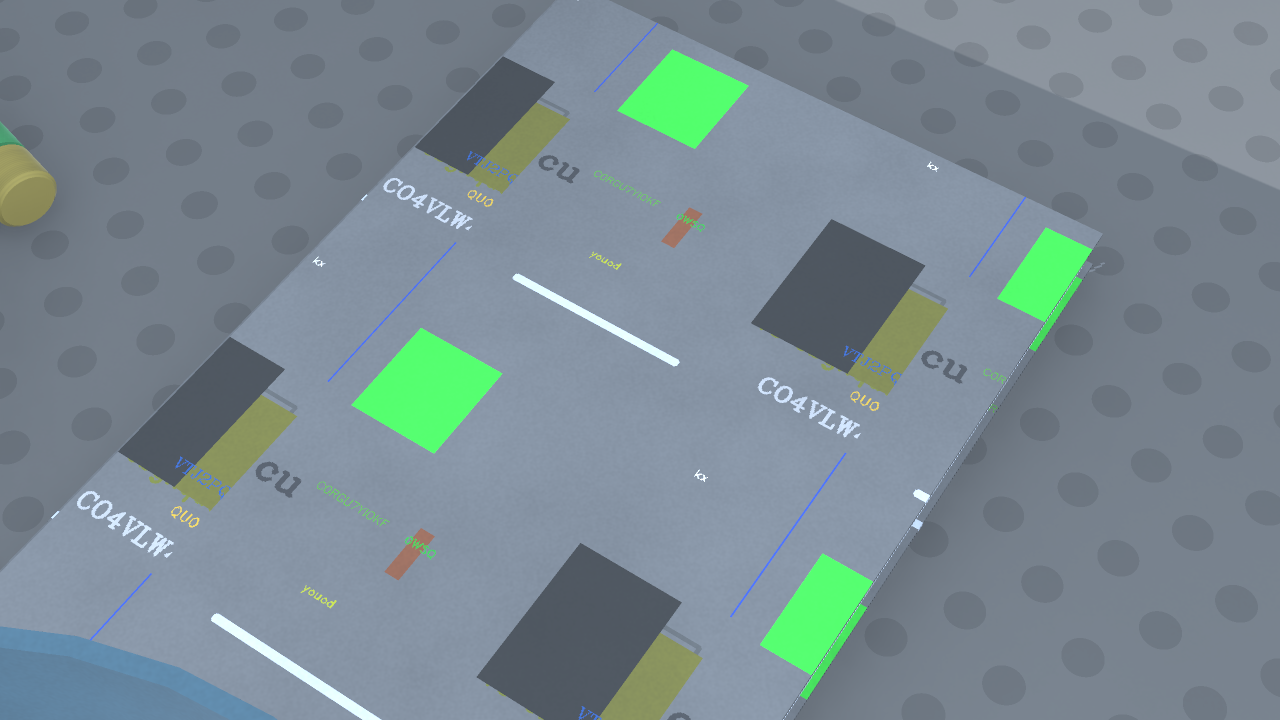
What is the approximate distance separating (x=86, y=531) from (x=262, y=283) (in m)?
0.073

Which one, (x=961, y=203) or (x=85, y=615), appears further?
(x=961, y=203)

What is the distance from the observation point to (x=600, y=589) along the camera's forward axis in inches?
13.37

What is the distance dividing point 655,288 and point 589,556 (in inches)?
2.54

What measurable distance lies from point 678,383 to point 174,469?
10.0cm

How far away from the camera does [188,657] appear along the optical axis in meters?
0.331

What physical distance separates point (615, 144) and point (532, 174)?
2.0 centimetres

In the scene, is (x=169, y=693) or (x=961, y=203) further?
(x=961, y=203)

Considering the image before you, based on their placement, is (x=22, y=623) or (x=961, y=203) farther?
(x=961, y=203)

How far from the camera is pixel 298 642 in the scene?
0.333 m

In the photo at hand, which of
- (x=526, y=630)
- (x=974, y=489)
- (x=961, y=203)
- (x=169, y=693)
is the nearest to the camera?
(x=169, y=693)

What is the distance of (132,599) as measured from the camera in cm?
33.8

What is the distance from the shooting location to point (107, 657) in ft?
0.787

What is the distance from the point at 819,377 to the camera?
1.205 feet

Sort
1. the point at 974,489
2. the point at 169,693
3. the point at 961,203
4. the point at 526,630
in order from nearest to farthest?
the point at 169,693 < the point at 526,630 < the point at 974,489 < the point at 961,203

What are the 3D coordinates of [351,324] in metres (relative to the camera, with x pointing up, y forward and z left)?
(0.007, 0.374, 0.059)

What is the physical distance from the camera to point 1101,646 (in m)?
0.346

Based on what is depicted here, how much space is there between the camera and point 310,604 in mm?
338

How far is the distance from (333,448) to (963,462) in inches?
4.96

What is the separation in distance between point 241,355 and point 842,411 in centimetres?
12.2

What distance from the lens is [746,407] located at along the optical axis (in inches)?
14.30

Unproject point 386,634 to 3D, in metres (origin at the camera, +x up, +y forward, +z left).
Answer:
(-0.050, 0.334, 0.046)

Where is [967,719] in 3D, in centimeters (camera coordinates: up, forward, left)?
(-6.6, 33.8, -6.0)
